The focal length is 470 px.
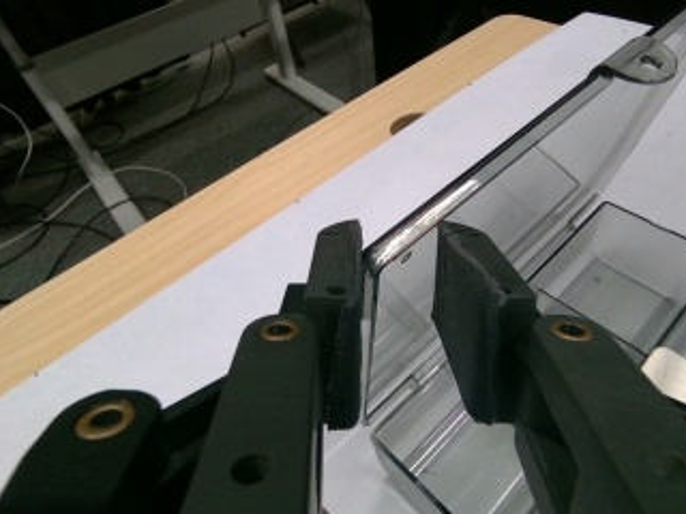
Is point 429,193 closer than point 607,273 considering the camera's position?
No

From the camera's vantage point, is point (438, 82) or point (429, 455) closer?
point (429, 455)

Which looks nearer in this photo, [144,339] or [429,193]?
[144,339]

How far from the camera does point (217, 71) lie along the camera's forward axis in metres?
1.869

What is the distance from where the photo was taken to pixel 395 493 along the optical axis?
211mm

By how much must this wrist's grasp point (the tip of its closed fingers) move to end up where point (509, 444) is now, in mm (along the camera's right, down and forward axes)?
(63, 81, 102)

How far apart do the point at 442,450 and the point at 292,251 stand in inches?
6.34

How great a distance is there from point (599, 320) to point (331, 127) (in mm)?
294

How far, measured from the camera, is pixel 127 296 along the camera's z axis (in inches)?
13.44

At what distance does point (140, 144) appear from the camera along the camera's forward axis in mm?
1601

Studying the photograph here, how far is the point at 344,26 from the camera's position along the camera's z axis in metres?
2.014

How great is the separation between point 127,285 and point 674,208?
38.3cm

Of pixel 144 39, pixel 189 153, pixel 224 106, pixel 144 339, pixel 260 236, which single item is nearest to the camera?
pixel 144 339

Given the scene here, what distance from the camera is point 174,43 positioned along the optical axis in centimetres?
139.9

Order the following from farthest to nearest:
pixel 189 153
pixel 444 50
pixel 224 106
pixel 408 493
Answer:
pixel 224 106
pixel 189 153
pixel 444 50
pixel 408 493

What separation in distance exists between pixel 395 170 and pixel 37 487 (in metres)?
0.331

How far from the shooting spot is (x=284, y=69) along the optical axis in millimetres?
1662

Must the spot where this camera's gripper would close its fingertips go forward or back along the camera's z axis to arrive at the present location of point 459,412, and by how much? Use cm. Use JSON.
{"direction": "forward", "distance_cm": 11.6}

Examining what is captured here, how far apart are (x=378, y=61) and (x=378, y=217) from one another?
113.1cm

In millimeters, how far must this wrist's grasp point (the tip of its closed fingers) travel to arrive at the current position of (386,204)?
228

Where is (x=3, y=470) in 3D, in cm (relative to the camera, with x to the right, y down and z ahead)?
(-17.5, 11.0, 24.8)

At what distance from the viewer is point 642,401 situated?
53mm

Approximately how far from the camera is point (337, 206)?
1.118ft

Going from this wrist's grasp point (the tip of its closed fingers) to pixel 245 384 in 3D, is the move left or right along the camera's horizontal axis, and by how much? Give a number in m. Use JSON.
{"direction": "left", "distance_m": 0.028}

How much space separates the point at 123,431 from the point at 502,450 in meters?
0.201

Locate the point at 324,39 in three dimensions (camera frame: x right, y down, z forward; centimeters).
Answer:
(-7.5, -91.3, 195.4)

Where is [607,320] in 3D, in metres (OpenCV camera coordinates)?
(0.146, 0.035, 0.249)
